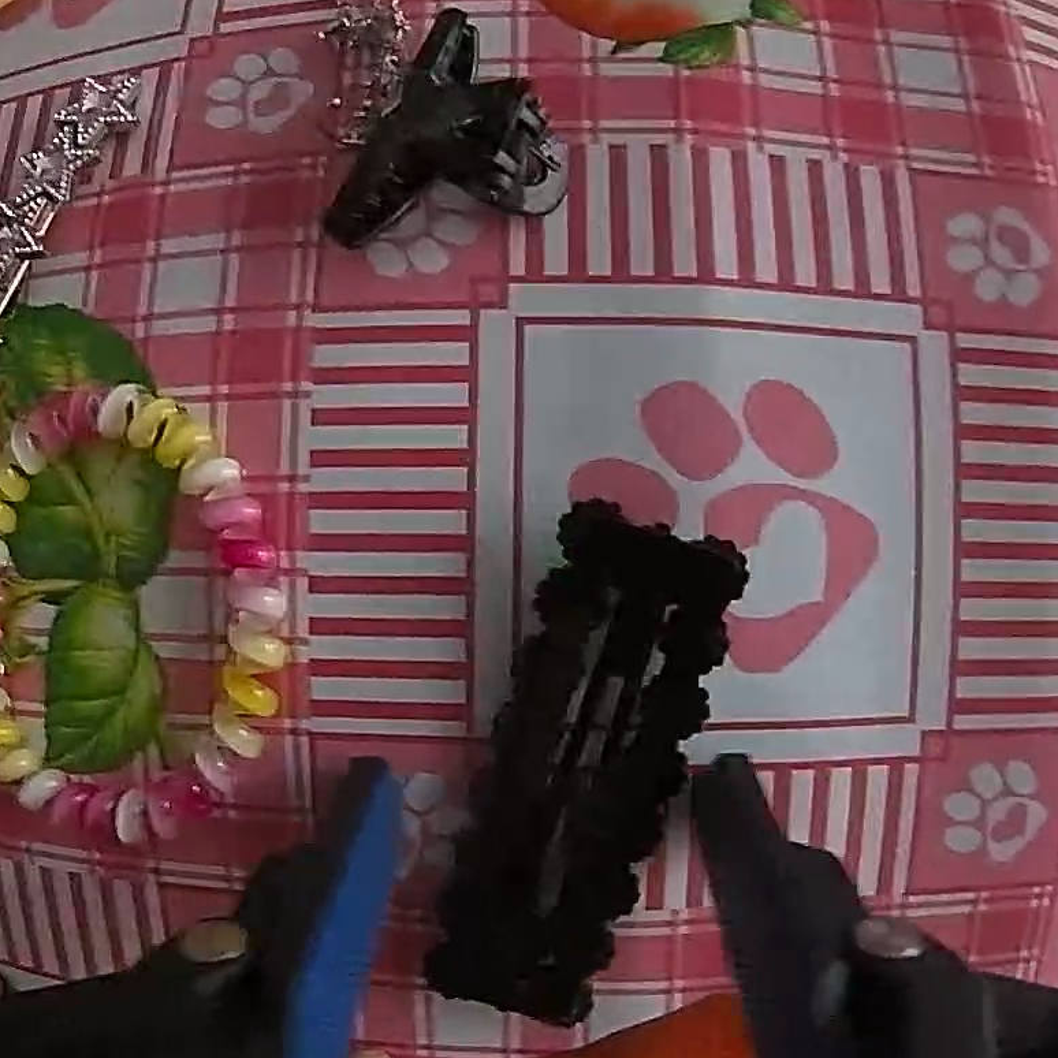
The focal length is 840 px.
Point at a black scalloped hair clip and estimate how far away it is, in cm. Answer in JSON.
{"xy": [610, 678], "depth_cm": 11.7}
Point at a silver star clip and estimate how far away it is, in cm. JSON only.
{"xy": [49, 200], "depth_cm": 11.6}
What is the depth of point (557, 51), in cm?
12.2
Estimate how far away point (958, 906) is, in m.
0.126
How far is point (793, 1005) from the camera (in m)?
0.068
